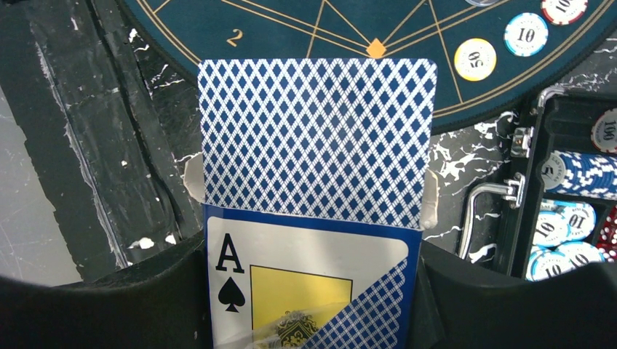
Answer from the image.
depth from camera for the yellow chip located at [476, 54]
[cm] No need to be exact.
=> 30 centimeters
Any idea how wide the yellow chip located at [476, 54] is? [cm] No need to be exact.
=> 4 centimeters
